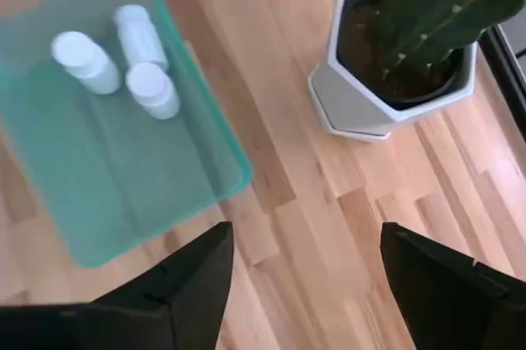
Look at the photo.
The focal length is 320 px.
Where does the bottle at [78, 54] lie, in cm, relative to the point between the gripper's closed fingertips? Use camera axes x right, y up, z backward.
(-20.4, 13.7, -19.4)

